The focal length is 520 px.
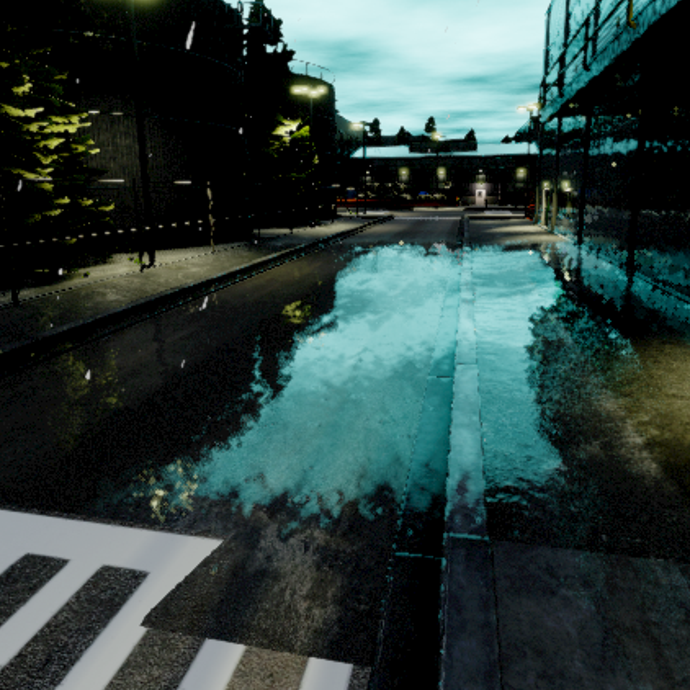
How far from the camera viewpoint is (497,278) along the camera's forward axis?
17819 mm

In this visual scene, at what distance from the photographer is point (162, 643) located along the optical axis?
3603 mm

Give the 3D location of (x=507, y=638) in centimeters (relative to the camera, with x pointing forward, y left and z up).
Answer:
(324, -96, -171)

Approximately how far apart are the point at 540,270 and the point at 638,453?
42.4ft

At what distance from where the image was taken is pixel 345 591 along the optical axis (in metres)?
4.00

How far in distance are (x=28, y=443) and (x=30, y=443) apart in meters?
0.02

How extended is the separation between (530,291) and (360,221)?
33.1 metres

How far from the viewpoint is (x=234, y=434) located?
6.44 metres

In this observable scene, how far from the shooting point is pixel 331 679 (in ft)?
10.9

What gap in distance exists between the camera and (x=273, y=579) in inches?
162

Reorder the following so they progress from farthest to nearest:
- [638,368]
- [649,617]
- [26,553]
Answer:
1. [638,368]
2. [26,553]
3. [649,617]

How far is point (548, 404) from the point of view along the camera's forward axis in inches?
299

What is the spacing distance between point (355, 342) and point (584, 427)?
14.6 feet

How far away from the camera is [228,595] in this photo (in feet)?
13.1

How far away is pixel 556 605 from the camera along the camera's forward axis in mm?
3468

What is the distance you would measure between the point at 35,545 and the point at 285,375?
14.1 feet

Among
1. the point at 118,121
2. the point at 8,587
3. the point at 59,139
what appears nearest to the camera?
the point at 8,587

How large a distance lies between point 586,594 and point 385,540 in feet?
5.15

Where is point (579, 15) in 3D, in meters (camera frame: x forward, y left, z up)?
(25.95, -12.45, 17.48)

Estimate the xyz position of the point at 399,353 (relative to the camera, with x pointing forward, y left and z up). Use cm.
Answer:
(931, -98, -12)

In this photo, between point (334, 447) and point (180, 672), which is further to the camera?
point (334, 447)

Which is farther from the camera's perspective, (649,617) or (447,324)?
(447,324)

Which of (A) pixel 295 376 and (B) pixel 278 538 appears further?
(A) pixel 295 376
